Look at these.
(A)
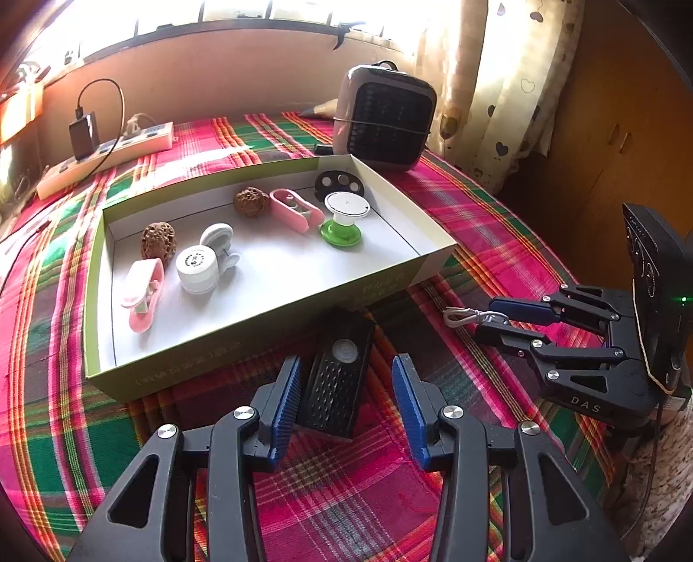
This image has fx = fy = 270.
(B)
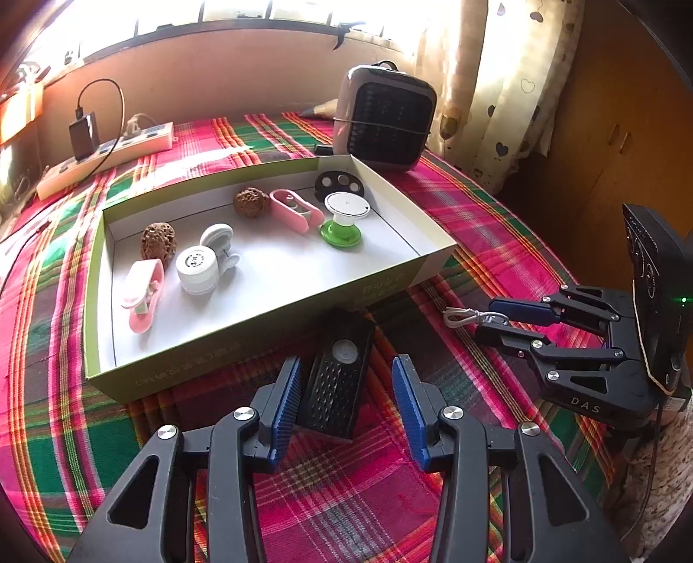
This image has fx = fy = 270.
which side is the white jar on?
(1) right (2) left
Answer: 2
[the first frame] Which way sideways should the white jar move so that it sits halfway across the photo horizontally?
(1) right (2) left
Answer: 1
